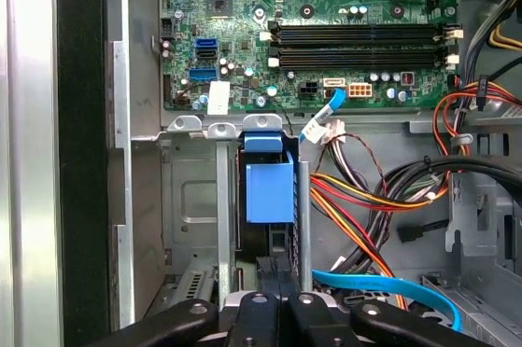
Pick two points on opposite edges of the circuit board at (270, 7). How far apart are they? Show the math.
True span ≈ 24.1 cm
Opposite edges: (162, 7), (455, 7)
Span in the image = 455 - 162 = 293 px
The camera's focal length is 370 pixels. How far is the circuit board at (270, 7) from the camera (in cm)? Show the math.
Depth = focal length * true span / span in the image = 370 * 24.1 / 293 = 30.4 cm
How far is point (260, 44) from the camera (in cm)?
30.4
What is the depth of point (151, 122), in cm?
28.3
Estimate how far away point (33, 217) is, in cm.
32.4
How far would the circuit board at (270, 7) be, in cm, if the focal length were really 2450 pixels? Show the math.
Depth = focal length * true span / span in the image = 2450 * 24.1 / 293 = 201.5 cm
